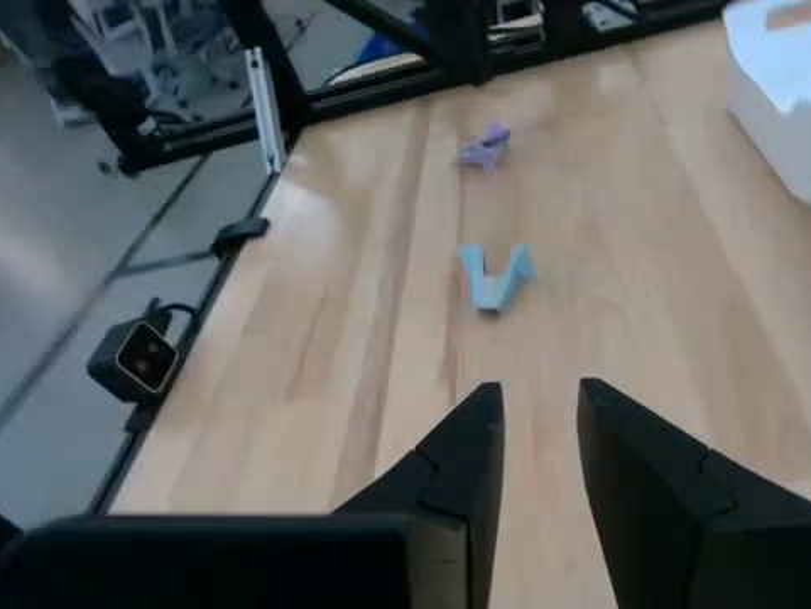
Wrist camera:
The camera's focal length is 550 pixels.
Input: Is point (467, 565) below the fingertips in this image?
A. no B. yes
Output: B. yes
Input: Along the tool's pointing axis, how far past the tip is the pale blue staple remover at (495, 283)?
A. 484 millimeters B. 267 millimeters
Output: B. 267 millimeters
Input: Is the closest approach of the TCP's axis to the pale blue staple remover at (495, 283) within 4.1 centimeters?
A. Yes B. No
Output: B. No
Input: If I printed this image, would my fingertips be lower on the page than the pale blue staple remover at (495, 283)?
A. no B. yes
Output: B. yes
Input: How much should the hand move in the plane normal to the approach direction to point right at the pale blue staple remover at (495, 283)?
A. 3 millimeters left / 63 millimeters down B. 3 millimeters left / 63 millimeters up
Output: A. 3 millimeters left / 63 millimeters down
